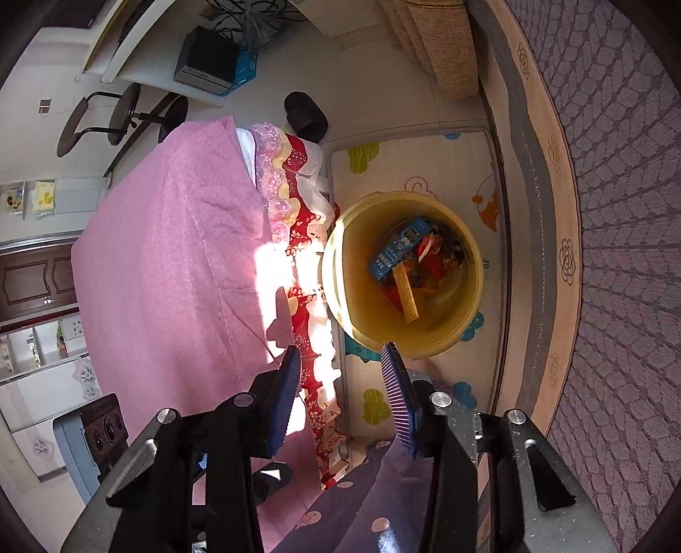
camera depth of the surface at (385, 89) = 62cm
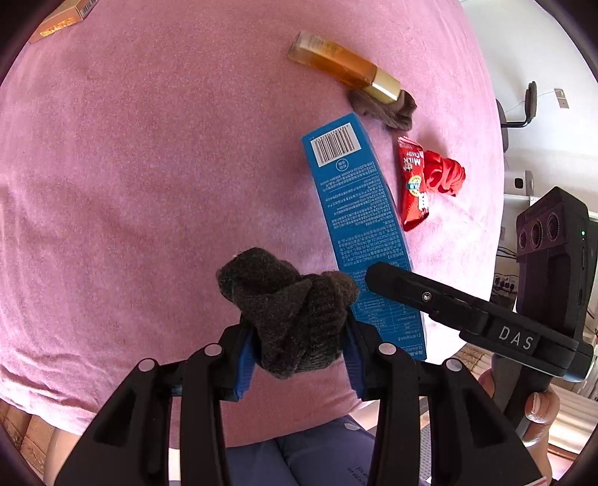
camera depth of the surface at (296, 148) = 18cm
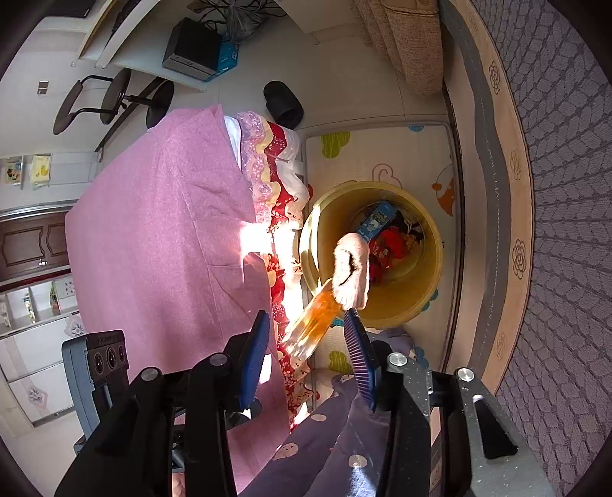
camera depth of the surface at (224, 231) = 38cm
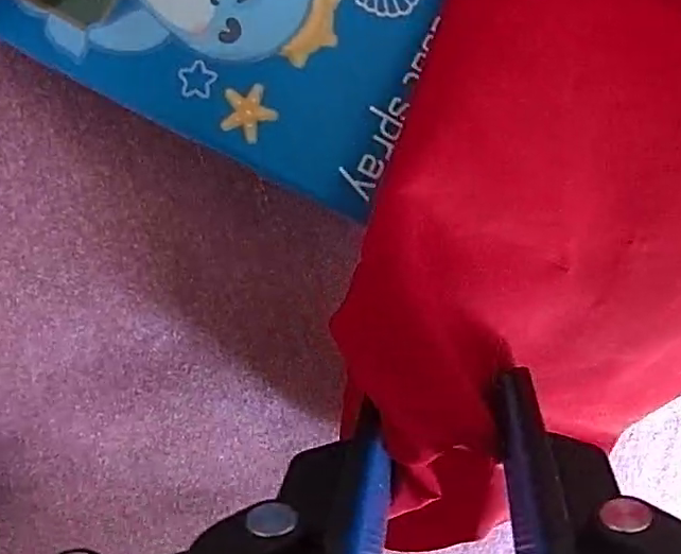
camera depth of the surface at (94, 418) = 14cm
